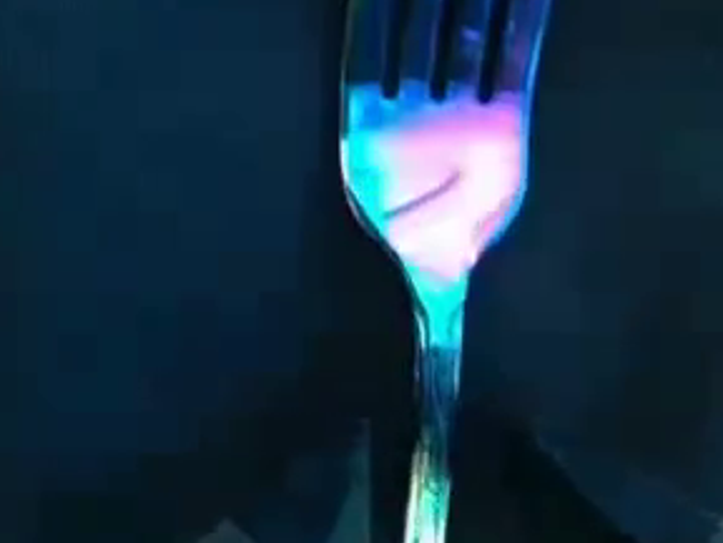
what depth is the surface at (26,380) at
Measure in centimetres. 10.8 centimetres
what depth is the surface at (307,260) at
Measure in centimetres. 10.8 centimetres
what depth is the surface at (505,59) at
Measure in centimetres. 10.0 centimetres
what depth is the surface at (505,325) at
Measure in centimetres. 10.9 centimetres
